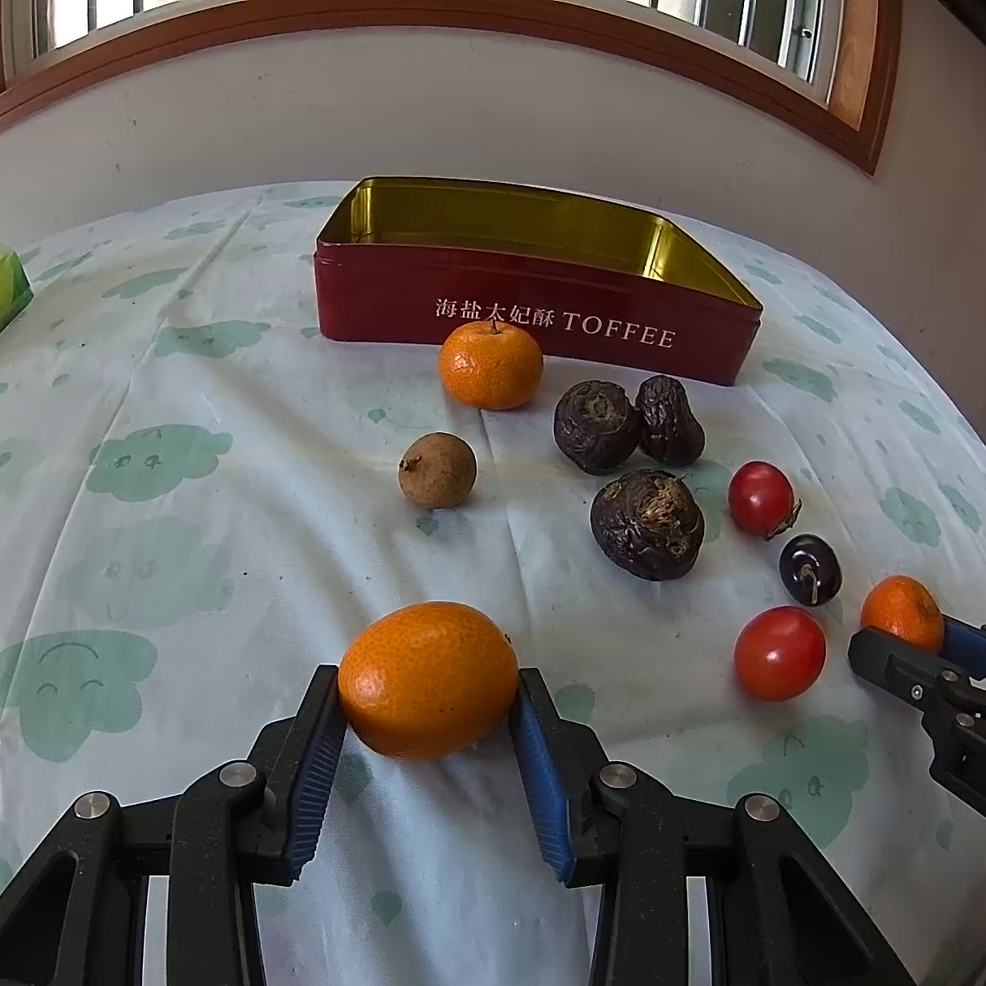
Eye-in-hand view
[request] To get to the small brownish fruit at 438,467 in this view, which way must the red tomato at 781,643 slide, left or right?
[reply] left
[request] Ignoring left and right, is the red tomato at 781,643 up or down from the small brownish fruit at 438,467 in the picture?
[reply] down
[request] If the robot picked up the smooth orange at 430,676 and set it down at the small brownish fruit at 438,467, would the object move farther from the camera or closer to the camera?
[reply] farther
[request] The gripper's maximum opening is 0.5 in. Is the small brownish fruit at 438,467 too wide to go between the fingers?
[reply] Yep.
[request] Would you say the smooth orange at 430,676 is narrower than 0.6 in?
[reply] Nope.
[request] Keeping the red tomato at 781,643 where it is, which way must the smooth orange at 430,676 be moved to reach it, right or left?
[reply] right
